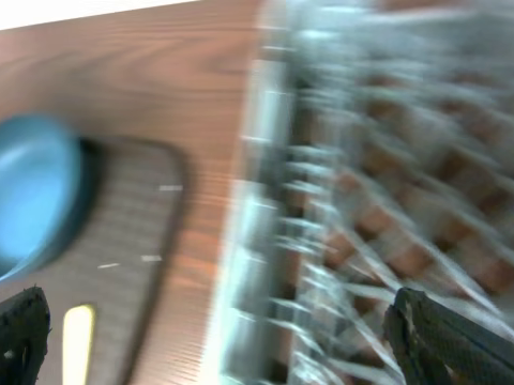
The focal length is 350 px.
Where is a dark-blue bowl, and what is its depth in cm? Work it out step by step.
Location: (11, 214)
Edge pixels: (1, 280), (26, 115)
Size in pixels = √((26 − 1)² + (280 − 115)²) = 167 px
Physical size ≈ 19.0 cm
Depth = focal length × physical size ÷ size in pixels = 350 × 19.0 ÷ 167 = 39.8 cm
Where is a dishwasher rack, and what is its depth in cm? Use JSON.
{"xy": [396, 194], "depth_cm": 27.7}
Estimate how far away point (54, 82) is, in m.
0.485
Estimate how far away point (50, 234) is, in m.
0.336
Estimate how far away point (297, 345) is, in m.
0.267
